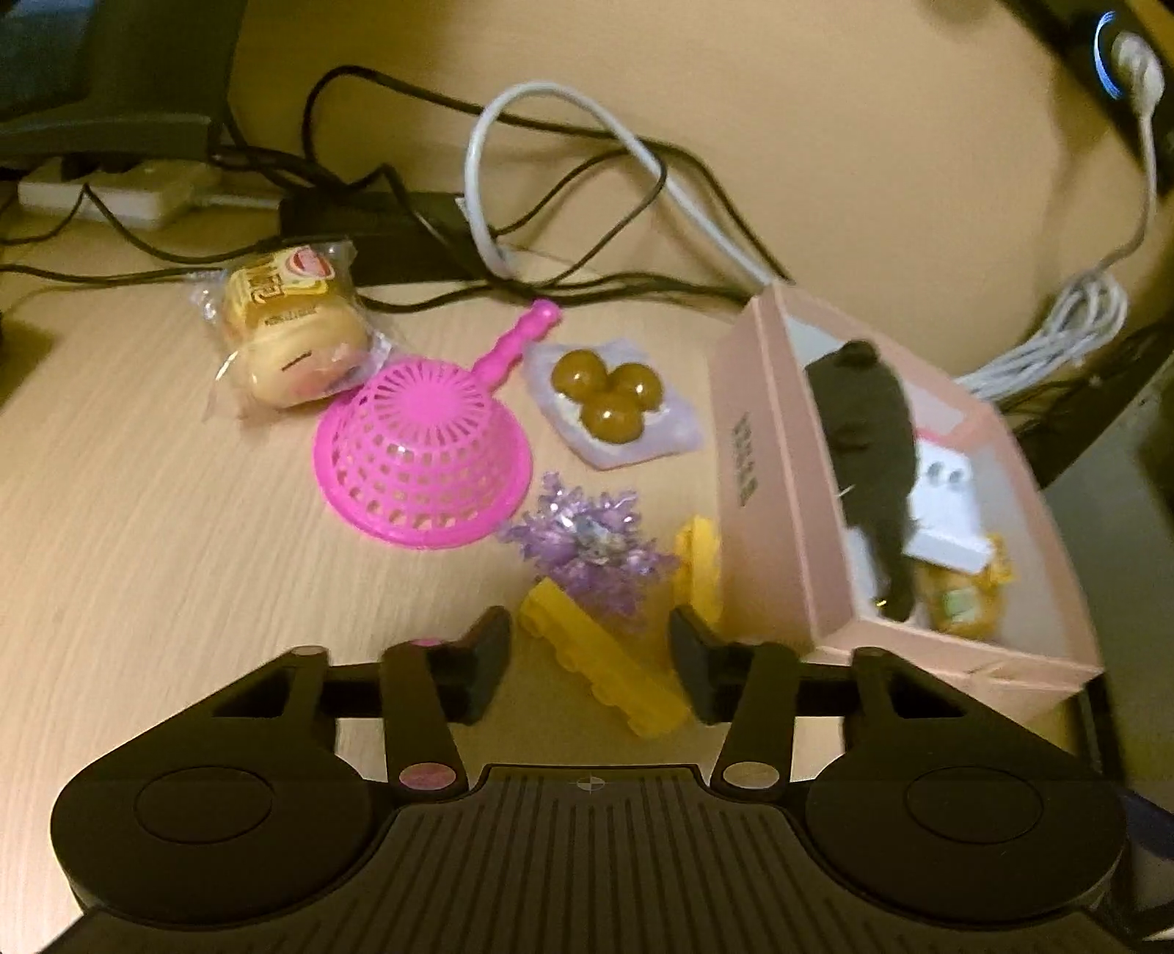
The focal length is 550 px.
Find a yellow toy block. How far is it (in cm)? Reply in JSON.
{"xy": [650, 700], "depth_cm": 16.2}
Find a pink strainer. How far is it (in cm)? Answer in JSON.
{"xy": [422, 461], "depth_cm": 17.4}
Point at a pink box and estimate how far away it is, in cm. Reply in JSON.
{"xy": [797, 571], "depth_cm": 16.7}
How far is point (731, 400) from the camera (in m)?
0.27
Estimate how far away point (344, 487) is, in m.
0.18
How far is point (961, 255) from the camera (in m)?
0.29
